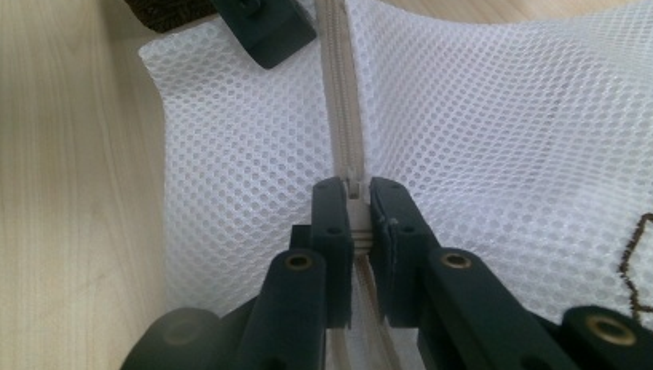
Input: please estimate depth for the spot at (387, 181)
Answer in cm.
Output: 10.3 centimetres
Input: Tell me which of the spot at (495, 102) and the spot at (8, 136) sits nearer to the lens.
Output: the spot at (495, 102)
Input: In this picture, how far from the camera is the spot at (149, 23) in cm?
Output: 25.2 centimetres
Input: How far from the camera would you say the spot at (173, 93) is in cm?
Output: 14.4 centimetres
